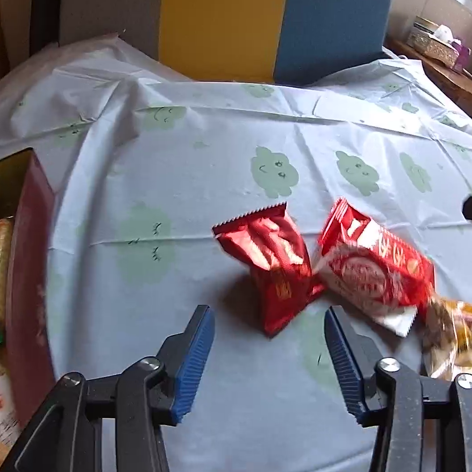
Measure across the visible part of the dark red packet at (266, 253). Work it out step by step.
Physical size: about 7.2 cm
Opposite edges: (247, 213), (296, 315)
Size in the image = sqrt((296 - 247)^2 + (315 - 213)^2) = 113 px
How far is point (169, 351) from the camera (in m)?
0.083
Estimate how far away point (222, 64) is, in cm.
71.8
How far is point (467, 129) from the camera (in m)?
0.482
